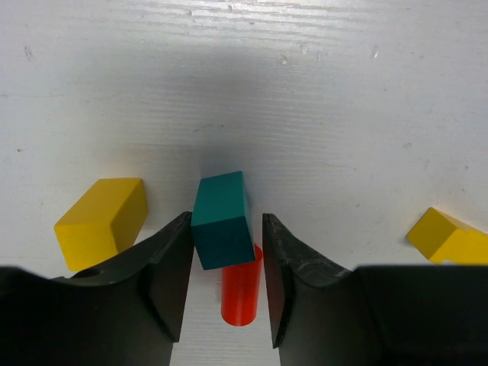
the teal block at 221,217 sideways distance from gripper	0.002 m to the left
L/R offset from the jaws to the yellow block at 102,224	0.052 m to the left
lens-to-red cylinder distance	0.177 m
